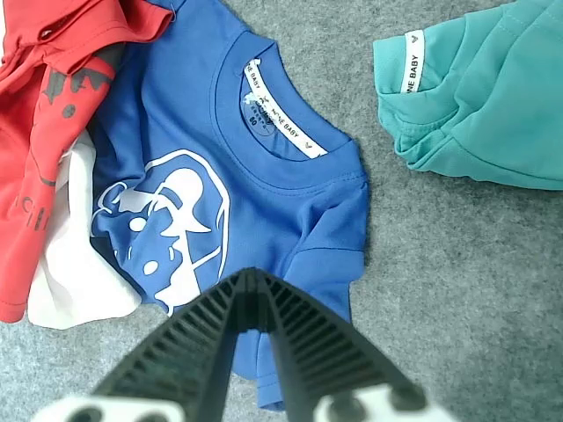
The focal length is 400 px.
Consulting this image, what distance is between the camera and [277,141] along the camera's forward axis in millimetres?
282

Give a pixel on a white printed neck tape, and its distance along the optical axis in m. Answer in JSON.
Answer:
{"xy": [281, 123], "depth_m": 0.280}

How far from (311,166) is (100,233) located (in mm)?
155

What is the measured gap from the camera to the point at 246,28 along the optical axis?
0.292 meters

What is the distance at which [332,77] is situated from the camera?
10.81 inches

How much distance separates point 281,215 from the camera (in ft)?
0.896

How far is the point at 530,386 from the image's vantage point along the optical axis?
23.3 cm

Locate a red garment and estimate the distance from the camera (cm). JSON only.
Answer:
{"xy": [40, 132], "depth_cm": 27.3}

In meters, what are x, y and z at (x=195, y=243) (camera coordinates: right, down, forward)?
(-0.058, 0.022, 0.273)

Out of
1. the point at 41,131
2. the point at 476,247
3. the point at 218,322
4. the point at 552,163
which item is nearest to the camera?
the point at 218,322

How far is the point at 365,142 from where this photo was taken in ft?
0.877

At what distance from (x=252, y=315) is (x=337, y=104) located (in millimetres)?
192

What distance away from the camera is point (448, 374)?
246 mm

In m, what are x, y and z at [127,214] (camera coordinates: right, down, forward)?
(-0.111, 0.002, 0.290)

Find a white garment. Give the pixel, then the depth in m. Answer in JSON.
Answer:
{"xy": [75, 273], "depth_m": 0.288}

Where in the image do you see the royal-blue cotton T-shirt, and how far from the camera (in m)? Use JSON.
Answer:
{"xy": [290, 202], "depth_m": 0.277}

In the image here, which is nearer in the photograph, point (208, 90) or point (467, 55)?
point (467, 55)

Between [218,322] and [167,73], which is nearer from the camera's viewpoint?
[218,322]

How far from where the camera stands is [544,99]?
20.7cm

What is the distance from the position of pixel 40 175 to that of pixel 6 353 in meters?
0.184

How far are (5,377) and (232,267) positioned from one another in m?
0.251
